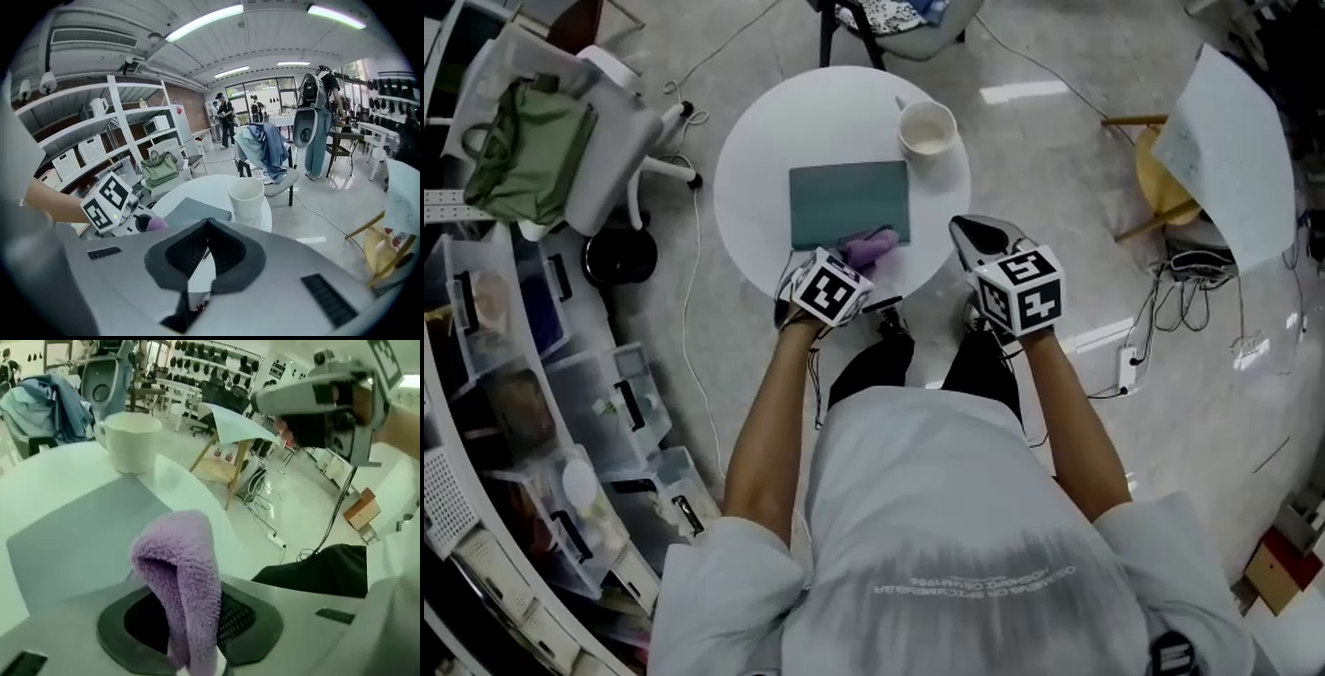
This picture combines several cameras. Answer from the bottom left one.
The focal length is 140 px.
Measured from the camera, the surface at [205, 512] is 240 mm away.
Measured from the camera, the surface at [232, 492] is 1195 mm away.
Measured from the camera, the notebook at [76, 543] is 111 mm away.
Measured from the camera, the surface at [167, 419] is 2549 mm away.
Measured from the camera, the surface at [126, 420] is 205 mm away.
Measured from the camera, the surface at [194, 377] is 2467 mm away.
